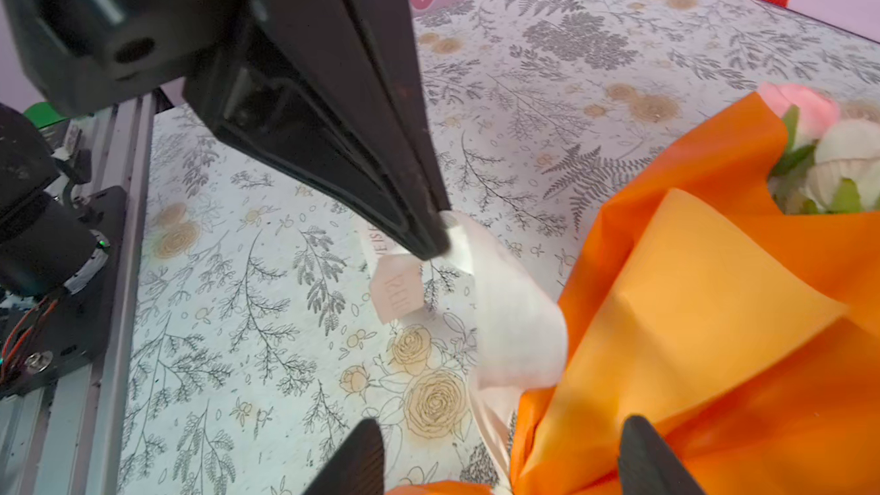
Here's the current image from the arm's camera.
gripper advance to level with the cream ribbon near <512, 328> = 3.4 centimeters
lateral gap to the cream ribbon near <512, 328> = Right: 0.5 centimeters
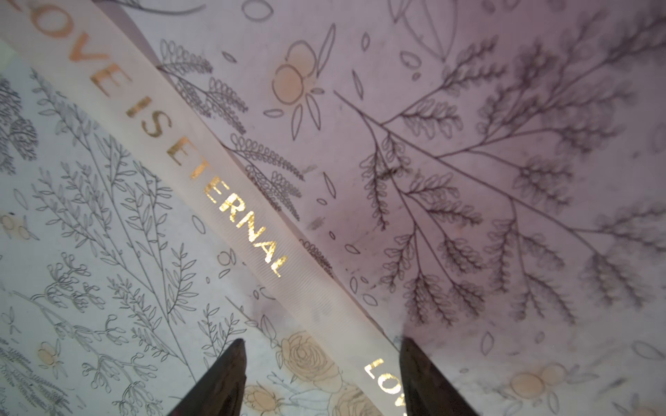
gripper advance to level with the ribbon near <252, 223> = 2.0 centimeters
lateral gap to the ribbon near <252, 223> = Left: 2.7 centimeters
